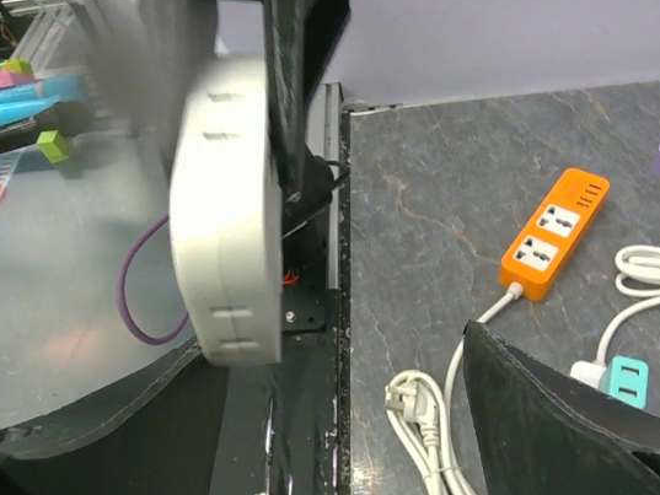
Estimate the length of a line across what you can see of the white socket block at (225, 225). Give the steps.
Physical span ~ 6.7 cm
Edges: (221, 58), (229, 363)
Apparent span = sqrt((229 - 221)**2 + (363 - 58)**2) = 305 px
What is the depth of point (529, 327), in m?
0.507
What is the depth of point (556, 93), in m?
0.700
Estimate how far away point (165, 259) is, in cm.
61.5
